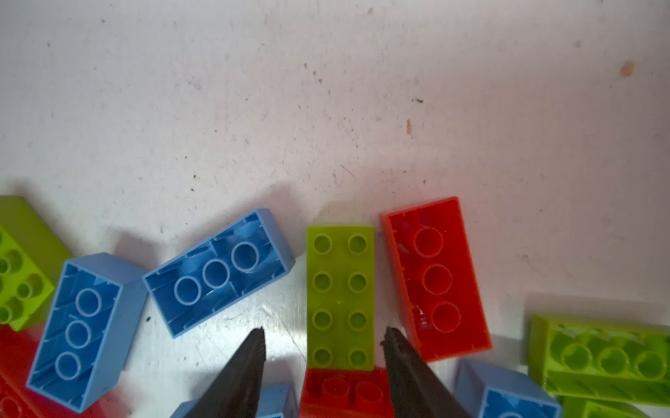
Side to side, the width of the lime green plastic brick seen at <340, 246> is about 3 cm.
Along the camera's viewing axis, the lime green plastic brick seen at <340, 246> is 11 cm out.
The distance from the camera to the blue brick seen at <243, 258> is 11 cm.
